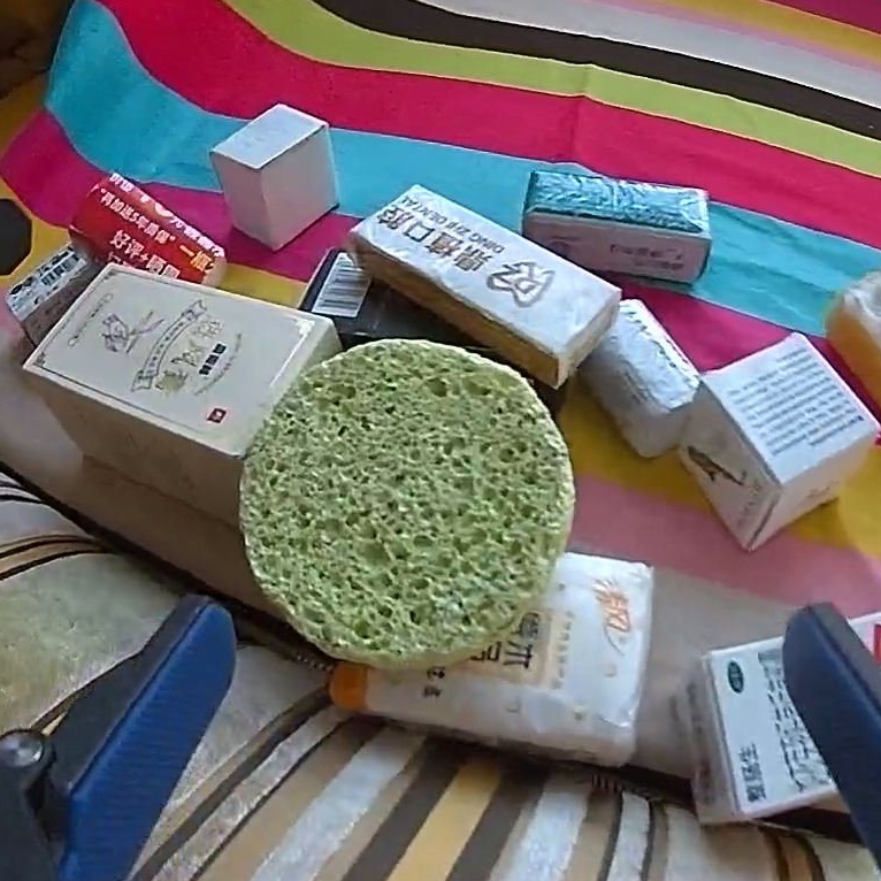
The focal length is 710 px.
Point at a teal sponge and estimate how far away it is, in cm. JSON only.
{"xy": [617, 221], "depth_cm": 25.0}
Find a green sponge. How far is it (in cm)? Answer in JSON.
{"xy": [403, 504], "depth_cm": 15.6}
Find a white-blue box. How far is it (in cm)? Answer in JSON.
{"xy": [775, 721], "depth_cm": 13.8}
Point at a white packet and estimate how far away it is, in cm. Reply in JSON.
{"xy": [558, 663], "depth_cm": 15.8}
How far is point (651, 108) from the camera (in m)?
0.349
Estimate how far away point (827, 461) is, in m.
0.178
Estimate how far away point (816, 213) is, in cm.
29.6
